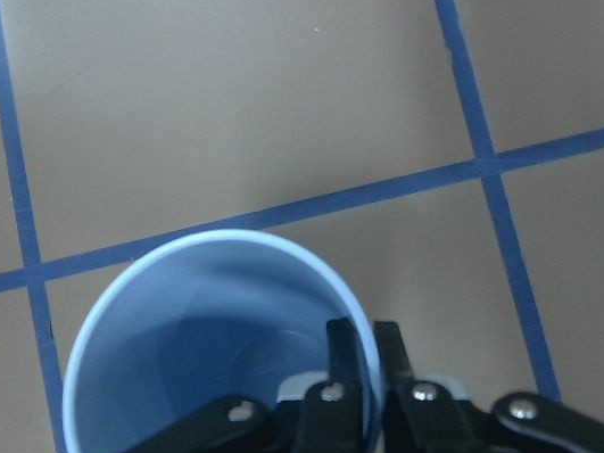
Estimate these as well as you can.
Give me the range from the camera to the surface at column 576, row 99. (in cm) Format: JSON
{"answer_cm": 25.4}
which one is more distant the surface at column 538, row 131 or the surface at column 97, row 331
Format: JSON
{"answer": "surface at column 538, row 131"}
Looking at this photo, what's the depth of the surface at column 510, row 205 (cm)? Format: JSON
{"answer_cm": 25.5}
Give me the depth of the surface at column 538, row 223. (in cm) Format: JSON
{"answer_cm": 25.3}
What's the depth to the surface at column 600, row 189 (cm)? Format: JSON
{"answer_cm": 25.1}
